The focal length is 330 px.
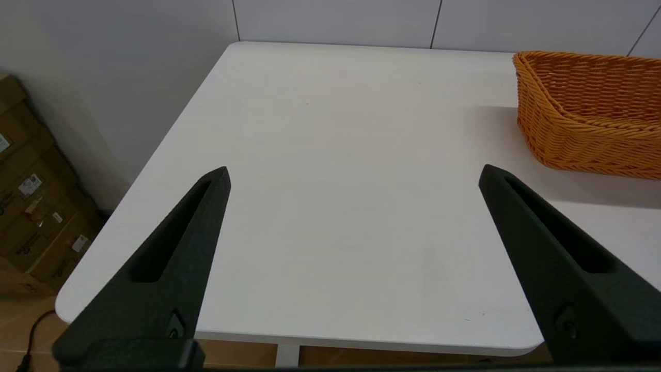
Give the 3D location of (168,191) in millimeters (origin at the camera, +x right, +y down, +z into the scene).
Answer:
(-191, 1, 379)

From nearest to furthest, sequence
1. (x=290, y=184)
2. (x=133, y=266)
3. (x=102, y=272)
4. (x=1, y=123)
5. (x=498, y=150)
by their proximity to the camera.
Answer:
(x=133, y=266) → (x=102, y=272) → (x=290, y=184) → (x=498, y=150) → (x=1, y=123)

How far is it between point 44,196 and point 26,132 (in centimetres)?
17.6

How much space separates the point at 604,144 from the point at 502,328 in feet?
0.84

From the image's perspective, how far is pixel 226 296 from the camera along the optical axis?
29.3 cm

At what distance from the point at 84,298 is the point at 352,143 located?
13.20 inches

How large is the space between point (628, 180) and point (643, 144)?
77 millimetres

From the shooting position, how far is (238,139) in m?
0.45

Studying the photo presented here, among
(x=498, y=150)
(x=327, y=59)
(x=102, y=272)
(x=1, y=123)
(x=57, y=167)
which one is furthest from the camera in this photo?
(x=57, y=167)

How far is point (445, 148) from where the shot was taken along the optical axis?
0.46 metres

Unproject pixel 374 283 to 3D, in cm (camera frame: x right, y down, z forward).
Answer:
(3.6, 8.6, 30.9)

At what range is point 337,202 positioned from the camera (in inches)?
14.91

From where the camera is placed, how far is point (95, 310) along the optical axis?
6.6 cm

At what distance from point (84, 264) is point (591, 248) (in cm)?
38.0

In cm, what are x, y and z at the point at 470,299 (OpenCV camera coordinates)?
(12.2, 9.9, 30.1)

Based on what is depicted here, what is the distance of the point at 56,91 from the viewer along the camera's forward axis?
30.29 inches

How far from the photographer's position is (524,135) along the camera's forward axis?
18.67 inches

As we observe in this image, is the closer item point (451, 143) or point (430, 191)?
point (430, 191)

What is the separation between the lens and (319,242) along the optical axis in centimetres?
33.8

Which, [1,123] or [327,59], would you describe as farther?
[1,123]

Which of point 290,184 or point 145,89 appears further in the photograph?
point 145,89

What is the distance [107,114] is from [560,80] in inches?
37.71

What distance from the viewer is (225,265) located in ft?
1.03
